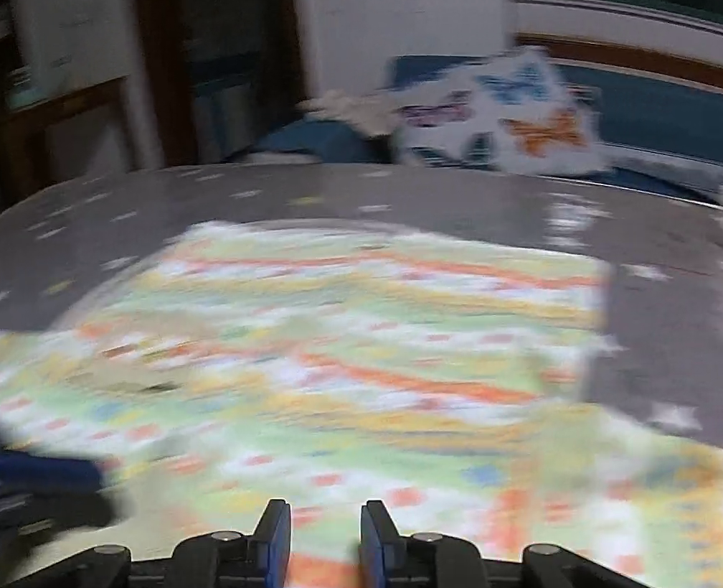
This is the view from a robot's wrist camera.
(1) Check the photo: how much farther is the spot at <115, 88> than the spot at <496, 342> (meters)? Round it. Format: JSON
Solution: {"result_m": 1.98}
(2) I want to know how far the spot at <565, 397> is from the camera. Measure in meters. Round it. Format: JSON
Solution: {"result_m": 0.23}
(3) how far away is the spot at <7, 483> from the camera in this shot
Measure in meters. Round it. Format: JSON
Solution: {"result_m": 0.16}
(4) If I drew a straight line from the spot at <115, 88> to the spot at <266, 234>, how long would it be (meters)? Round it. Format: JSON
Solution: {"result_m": 2.33}
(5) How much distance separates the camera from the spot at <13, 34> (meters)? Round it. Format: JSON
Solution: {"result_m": 2.40}
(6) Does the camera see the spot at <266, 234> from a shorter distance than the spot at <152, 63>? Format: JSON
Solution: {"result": true}
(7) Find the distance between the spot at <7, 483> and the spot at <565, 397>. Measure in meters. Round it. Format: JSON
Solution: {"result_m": 0.24}
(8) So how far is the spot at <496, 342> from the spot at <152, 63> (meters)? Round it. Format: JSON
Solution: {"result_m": 2.49}
